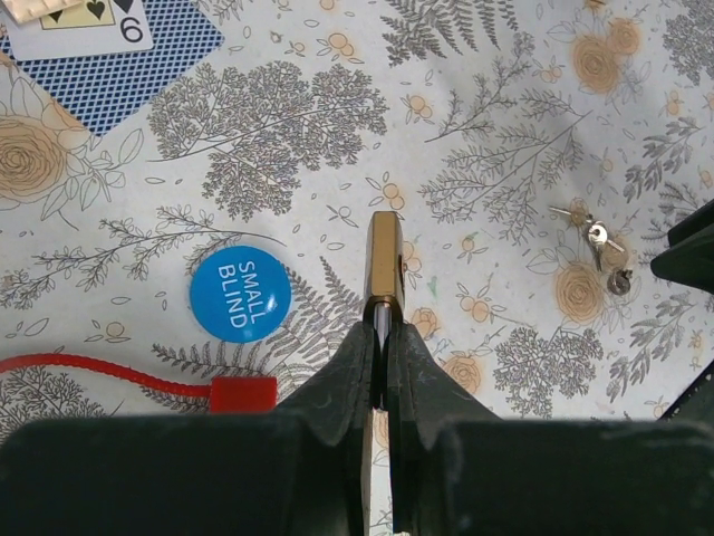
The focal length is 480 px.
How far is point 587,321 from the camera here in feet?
1.021

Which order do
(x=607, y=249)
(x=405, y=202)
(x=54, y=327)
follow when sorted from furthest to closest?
(x=607, y=249)
(x=405, y=202)
(x=54, y=327)

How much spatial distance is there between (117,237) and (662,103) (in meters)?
0.390

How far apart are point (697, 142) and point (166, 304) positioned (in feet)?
1.319

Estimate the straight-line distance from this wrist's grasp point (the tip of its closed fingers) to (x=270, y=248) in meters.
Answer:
0.132

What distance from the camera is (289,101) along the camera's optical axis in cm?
27.8

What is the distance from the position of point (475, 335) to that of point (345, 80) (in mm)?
172

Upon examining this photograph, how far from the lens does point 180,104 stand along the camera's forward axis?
0.262 meters

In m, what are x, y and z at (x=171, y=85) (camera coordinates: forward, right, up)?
(0.262, -0.098, 0.097)

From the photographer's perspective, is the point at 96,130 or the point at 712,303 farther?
the point at 712,303

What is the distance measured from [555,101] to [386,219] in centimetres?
24.2

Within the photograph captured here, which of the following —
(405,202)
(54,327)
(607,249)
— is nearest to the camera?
(54,327)

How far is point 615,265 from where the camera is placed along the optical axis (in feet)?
1.061

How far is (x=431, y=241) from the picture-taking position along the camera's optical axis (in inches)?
11.38

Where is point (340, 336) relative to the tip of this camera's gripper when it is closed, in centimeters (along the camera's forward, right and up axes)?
(11.9, -1.8, -1.8)

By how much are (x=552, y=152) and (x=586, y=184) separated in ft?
0.111

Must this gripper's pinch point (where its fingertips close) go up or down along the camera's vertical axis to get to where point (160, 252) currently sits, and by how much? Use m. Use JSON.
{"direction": "up", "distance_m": 0.028}

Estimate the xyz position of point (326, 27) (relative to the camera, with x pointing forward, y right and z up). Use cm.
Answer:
(28.9, -1.8, 14.4)

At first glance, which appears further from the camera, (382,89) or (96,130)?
(382,89)

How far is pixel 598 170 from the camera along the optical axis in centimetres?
33.0

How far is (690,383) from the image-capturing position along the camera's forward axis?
0.328m

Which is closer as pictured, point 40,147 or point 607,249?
point 40,147

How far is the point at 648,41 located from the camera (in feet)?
1.182

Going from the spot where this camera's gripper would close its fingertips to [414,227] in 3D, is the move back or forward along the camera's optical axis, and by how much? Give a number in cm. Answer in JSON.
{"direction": "forward", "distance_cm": 13.9}

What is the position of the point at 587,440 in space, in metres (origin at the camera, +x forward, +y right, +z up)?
(0.032, 0.016, -0.012)

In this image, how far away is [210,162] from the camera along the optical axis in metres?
0.262

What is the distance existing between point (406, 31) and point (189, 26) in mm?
129
